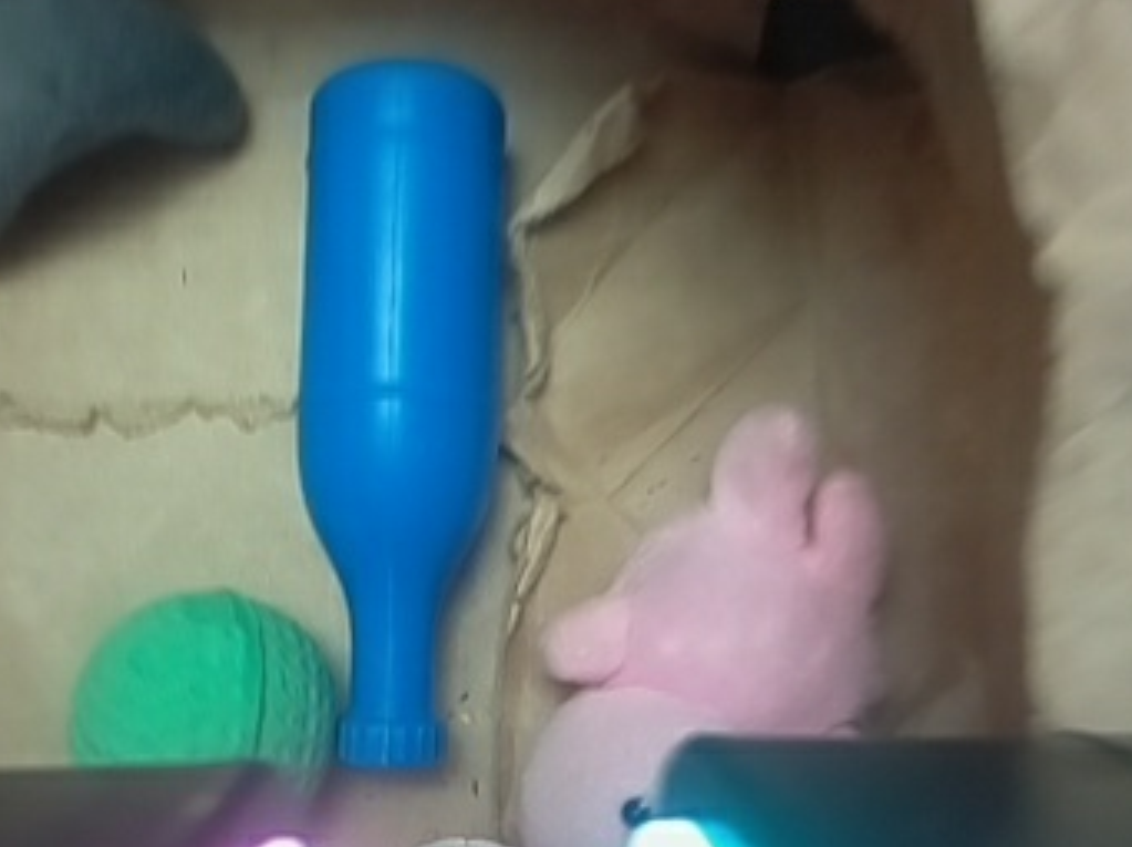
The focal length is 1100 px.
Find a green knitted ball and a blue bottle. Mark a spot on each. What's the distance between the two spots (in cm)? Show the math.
Green knitted ball: at (210, 675), depth: about 16.8 cm
Blue bottle: at (403, 244), depth: about 18.5 cm
Offset in the image plane: about 7.5 cm
Depth offset = 18.5 - 16.8 = 1.7 cm
Straight-line distance = sqrt(offset in the image plane^2 + depth offset^2) = sqrt(7.5^2 + 1.7^2) = 7.7 cm
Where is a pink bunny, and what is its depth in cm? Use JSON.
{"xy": [735, 619], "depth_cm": 17.5}
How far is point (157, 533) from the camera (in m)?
0.202
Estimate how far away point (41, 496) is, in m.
0.203
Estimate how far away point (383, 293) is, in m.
0.184
